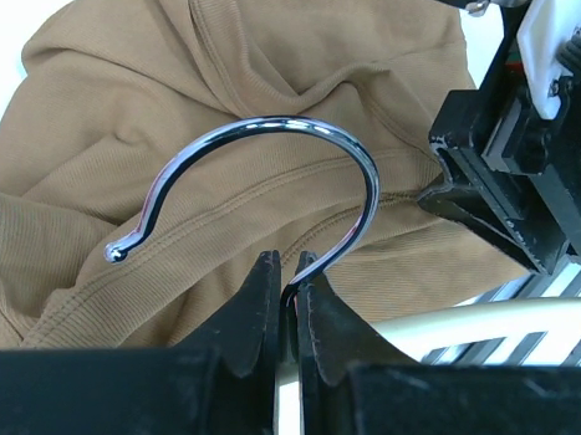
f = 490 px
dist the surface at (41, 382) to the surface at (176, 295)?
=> 17.6 centimeters
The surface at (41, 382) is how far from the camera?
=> 3.3 centimeters
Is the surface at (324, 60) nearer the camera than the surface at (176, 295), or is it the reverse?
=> The surface at (176, 295)
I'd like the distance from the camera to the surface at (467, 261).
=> 29.2 centimeters
